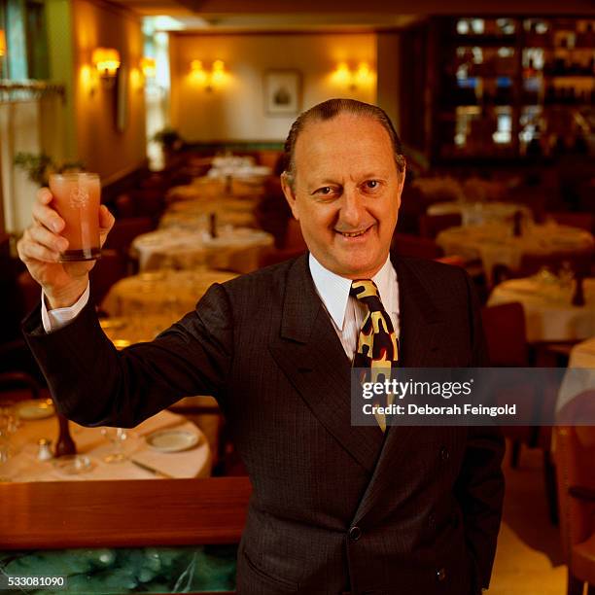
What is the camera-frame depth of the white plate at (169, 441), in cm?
285.5
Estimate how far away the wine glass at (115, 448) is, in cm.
274.4
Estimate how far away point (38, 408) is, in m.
3.127
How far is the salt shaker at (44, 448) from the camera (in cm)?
270.9
